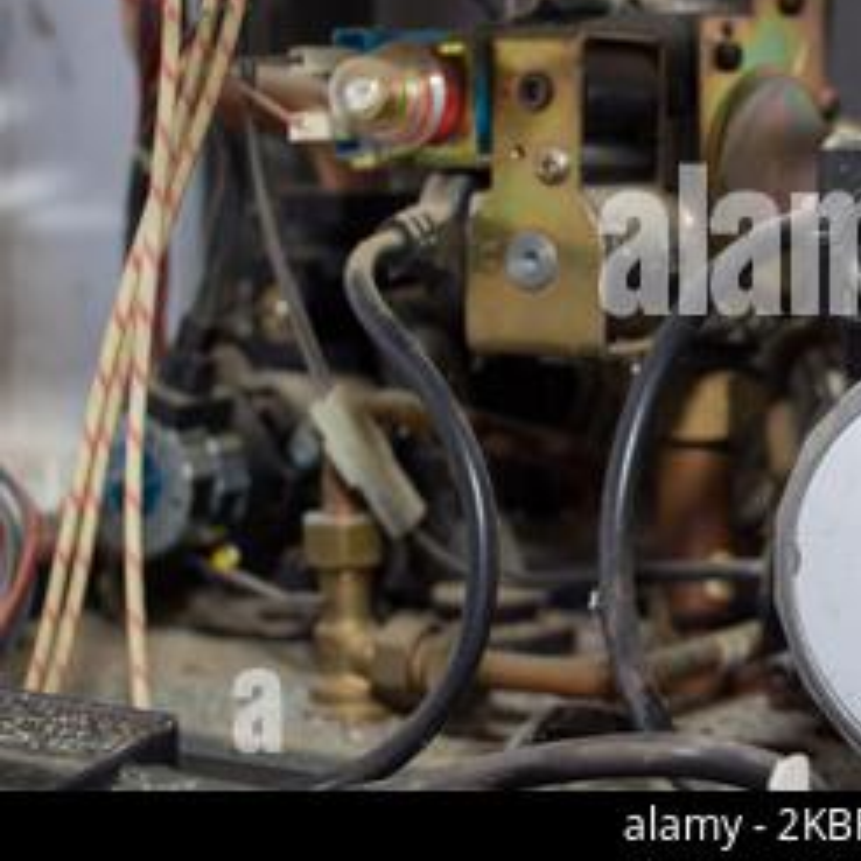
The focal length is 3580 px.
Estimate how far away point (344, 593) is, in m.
0.94
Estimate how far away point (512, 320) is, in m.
0.88
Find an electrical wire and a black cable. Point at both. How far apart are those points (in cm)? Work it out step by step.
Electrical wire: at (155, 253), depth ≈ 82.0 cm
Black cable: at (463, 477), depth ≈ 80.8 cm
Gap across the image ≈ 8.8 cm
Depth gap = 82.0 - 80.8 = 1.2 cm
Straight-line distance = √(gap across the image² + depth gap²) = √(8.8² + 1.2²) = 8.9 cm
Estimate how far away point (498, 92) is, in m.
0.88
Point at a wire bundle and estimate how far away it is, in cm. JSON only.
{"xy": [148, 246], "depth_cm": 81.5}
